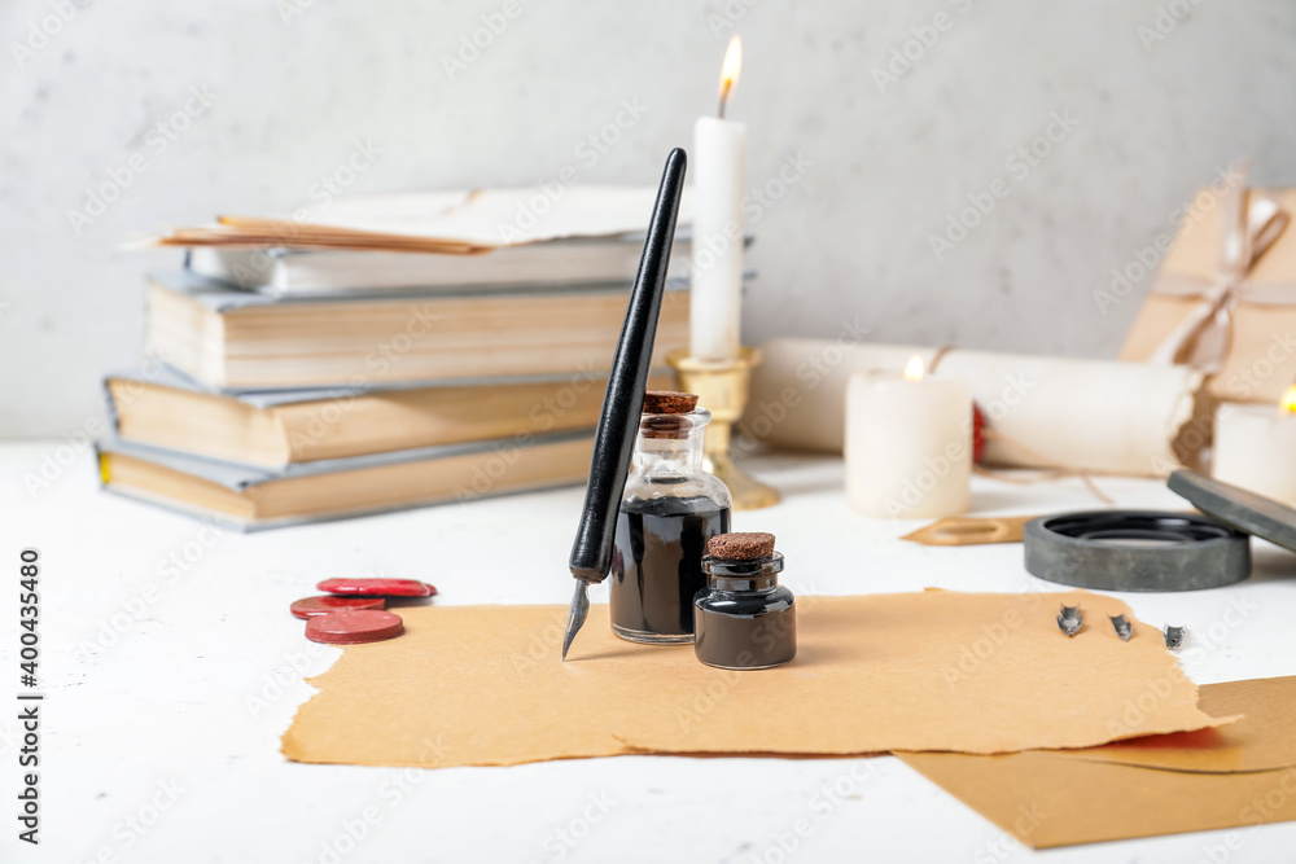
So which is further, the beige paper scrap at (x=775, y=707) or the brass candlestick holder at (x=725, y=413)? the brass candlestick holder
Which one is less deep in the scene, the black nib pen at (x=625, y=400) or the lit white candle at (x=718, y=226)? the black nib pen
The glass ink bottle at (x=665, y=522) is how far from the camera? 60.4 centimetres
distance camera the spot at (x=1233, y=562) 66.7 centimetres
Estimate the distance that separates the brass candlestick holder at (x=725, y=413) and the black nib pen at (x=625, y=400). 24.1 centimetres
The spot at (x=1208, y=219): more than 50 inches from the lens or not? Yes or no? no
